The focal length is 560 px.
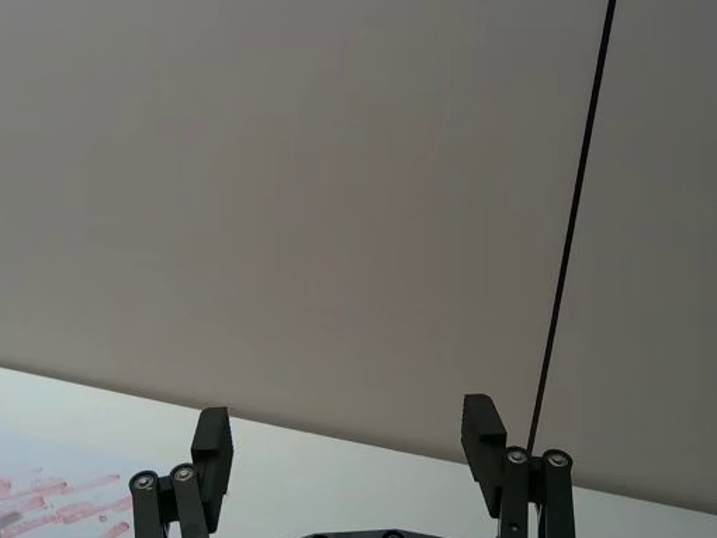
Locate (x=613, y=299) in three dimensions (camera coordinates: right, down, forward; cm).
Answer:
(17.6, 2.1, 39.1)

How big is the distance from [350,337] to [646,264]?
220 mm

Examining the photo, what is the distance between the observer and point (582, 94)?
345 mm

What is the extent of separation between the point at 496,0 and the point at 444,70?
49 mm

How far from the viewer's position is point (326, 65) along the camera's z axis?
1.228 feet

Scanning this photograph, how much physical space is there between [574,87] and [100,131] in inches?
13.77

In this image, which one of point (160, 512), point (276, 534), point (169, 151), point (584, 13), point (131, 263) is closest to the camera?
point (160, 512)

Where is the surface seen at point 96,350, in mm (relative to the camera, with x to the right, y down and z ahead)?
(-256, 80, 525)

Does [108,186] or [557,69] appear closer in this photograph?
[557,69]

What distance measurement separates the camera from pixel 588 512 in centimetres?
42.5

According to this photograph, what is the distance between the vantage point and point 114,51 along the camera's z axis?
1.328 ft

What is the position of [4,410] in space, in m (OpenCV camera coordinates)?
(-0.326, 0.131, 0.490)

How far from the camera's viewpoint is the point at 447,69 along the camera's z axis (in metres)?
0.358

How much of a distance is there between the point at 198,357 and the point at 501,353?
0.266 metres

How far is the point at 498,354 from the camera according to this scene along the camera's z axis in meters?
0.429

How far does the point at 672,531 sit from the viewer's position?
16.24 inches

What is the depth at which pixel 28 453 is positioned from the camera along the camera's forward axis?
44.4cm

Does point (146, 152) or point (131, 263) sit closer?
point (146, 152)

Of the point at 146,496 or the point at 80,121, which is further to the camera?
the point at 80,121

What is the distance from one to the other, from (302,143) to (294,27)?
78 mm

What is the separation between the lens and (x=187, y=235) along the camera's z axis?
1.486 ft

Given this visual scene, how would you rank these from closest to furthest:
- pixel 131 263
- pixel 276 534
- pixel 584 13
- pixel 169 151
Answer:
pixel 584 13 < pixel 276 534 < pixel 169 151 < pixel 131 263

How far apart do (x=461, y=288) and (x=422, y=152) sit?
0.105 meters
